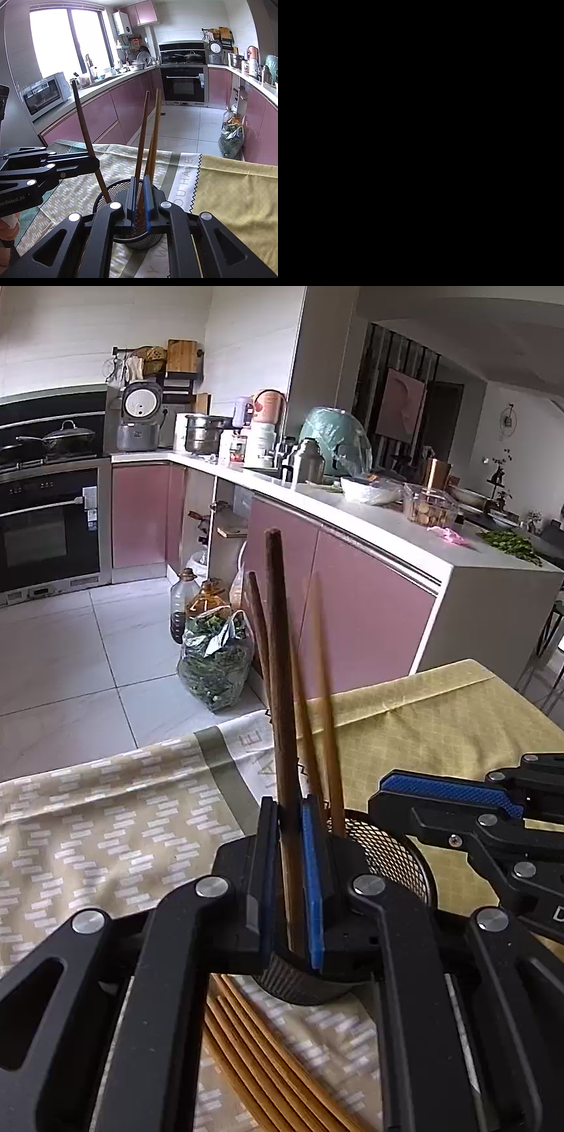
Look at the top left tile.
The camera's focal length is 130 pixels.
The point at 121,98 closer than the point at 131,108?
yes
The point at 141,53 closer than the patterned cloth seen at 244,203?
no
The point at 209,208 closer than the point at 214,123?
yes
Depth reading at the point at 173,115?
2.05 m
Work out how far the point at 181,122 is from the camera's viewpoint.
1.83 m
Measure the patterned cloth seen at 244,203 to the point at 141,53, straight line.
2.37 m
